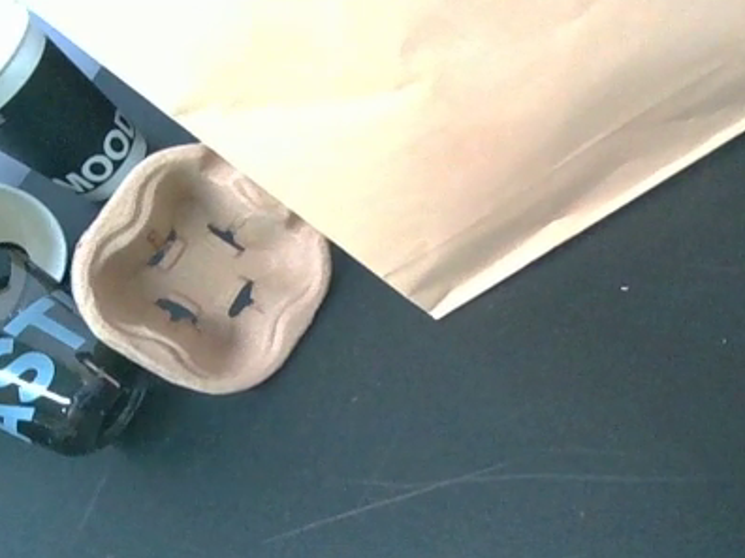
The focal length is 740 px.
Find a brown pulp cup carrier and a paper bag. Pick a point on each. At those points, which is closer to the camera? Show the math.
Brown pulp cup carrier: pixel (202, 277), depth ≈ 38.5 cm
Paper bag: pixel (452, 76), depth ≈ 21.5 cm
Compare the depths: 21.5 < 38.5
Closer: paper bag
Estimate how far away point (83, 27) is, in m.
0.172
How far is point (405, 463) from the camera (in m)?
0.310
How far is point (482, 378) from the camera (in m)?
0.312
